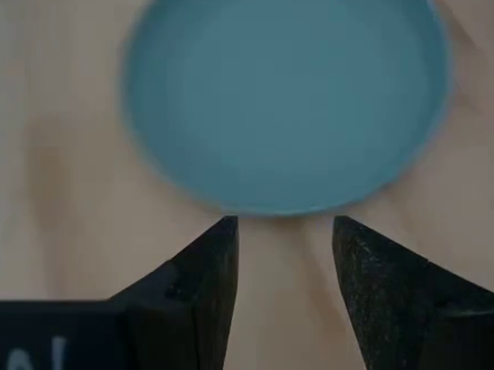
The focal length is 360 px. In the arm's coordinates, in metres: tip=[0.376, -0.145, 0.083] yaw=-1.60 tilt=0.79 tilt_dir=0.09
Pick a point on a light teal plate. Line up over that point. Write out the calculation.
Light teal plate: pixel (284, 85)
Spot straight below the gripper: (298, 279)
Error right in the picture: about -0.002 m
Error up in the picture: about 0.116 m
Picture right, in the arm's axes = (cos(yaw), sin(yaw)) = (cos(-1.60), sin(-1.60)) = (-0.029, -1.000)
Picture up, in the arm's axes = (-sin(yaw), cos(yaw)) = (1.000, -0.029)
Move = error right * picture right + error up * picture up = -0.002 * (-0.029, -1.000) + 0.116 * (1.000, -0.029) = (0.116, -0.001) m
Goal = tip + move = (0.376, -0.145) + (0.116, -0.001) = (0.492, -0.146) m
Length of the move = sqrt(0.116^2 + (-0.001)^2) = 0.116 m
Lined up before the move (within 0.02 m)? 0.116 >= 0.02, so no
